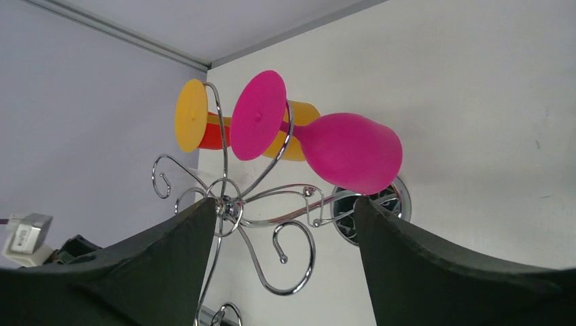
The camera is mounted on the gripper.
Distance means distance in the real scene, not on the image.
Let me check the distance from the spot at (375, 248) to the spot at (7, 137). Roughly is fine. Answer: 81 cm
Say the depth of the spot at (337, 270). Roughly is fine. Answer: 55 cm
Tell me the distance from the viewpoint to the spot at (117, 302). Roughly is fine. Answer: 6 cm
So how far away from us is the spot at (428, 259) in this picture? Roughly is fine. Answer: 7 cm
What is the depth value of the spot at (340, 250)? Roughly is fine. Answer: 55 cm
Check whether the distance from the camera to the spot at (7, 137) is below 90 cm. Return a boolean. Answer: True
